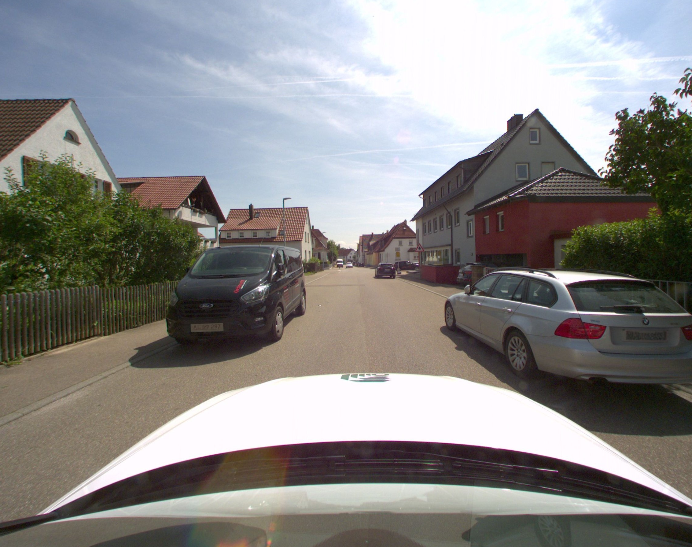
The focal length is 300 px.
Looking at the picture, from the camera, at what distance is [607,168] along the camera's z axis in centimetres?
659

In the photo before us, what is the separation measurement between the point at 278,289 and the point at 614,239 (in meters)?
7.64

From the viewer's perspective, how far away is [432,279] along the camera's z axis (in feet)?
69.8

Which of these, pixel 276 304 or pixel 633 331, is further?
pixel 276 304

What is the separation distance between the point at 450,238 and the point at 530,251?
11.1m

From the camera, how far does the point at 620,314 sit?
10.0 ft

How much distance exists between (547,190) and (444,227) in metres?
11.6

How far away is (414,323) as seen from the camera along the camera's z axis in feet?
23.9

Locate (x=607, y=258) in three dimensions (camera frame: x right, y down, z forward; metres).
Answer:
(6.17, -0.35, 6.63)

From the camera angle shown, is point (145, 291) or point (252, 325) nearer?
point (252, 325)

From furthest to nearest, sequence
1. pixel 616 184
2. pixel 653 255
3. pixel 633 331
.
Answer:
1. pixel 616 184
2. pixel 653 255
3. pixel 633 331

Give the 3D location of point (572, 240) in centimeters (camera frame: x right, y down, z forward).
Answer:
(606, -88, 756)

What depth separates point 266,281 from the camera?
5805 millimetres

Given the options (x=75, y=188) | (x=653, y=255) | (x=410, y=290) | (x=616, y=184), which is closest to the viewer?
(x=653, y=255)

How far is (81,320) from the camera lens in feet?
20.1

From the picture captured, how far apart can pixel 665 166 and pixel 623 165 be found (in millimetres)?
847

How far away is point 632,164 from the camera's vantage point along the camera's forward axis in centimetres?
586

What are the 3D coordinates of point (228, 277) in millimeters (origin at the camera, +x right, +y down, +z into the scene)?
(-2224, 67, 5798)

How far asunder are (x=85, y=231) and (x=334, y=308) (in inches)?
263

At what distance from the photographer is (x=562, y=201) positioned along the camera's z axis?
14287mm

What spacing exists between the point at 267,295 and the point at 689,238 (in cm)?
767

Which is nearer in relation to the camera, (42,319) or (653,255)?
(42,319)

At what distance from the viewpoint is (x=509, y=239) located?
1615 cm
